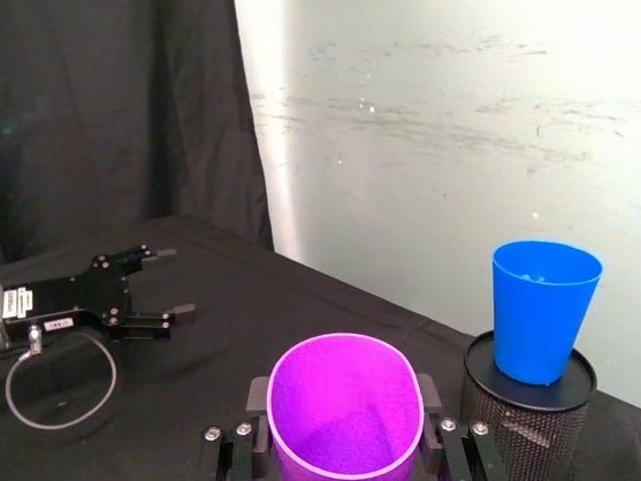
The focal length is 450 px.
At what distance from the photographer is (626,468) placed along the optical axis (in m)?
0.349

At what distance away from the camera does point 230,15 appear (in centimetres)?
88.9

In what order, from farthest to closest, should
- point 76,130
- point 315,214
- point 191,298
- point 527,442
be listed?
point 315,214 > point 76,130 > point 191,298 > point 527,442

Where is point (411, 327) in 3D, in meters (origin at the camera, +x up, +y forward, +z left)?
(-0.100, 0.525, -0.105)

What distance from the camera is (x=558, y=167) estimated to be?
2.209ft

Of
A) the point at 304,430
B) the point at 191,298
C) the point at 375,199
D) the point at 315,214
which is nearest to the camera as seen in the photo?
the point at 304,430

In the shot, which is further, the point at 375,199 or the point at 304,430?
the point at 375,199

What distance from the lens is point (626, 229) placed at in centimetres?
63.9

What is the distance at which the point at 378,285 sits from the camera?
1.028 meters

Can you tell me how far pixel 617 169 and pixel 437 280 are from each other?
37.1 centimetres

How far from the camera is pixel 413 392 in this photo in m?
0.149

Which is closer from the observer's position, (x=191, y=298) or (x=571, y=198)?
(x=191, y=298)

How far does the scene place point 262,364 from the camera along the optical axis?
1.583 feet

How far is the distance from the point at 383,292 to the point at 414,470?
67.7 centimetres

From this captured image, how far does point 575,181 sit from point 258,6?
2.359 feet

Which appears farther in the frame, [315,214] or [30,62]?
[315,214]

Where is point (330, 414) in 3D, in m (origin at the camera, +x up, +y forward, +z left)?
(-0.066, 0.170, -0.004)

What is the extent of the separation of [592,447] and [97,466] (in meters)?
0.406

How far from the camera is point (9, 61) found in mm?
703

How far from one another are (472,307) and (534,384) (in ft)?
1.911

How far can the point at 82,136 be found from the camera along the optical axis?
788 millimetres

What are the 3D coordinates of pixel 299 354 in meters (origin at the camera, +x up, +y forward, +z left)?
(-0.040, 0.159, 0.007)

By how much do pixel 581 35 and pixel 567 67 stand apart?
0.133 feet
